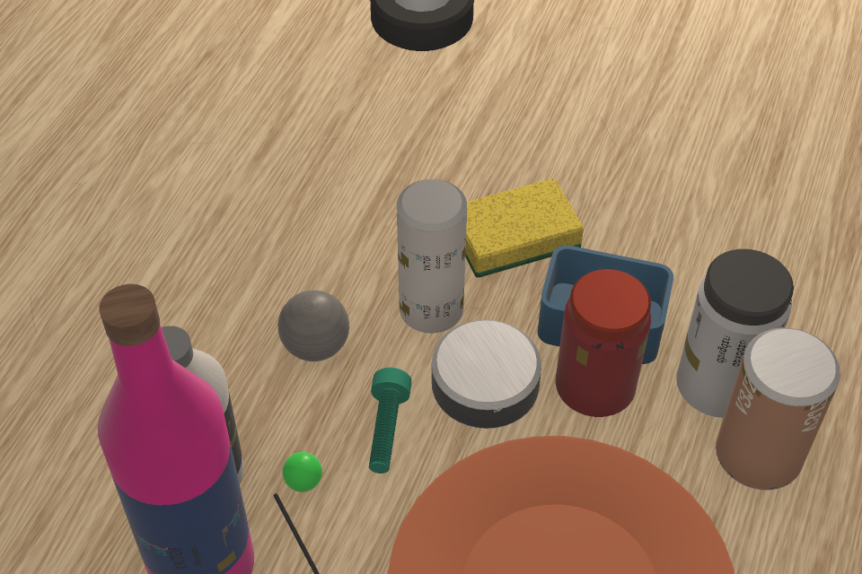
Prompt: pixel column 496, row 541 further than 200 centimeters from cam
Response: no

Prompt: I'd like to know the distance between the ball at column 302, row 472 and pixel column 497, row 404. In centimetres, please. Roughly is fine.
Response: 16

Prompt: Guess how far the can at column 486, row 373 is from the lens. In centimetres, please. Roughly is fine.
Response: 101

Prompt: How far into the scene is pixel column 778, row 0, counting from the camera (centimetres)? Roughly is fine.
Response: 134

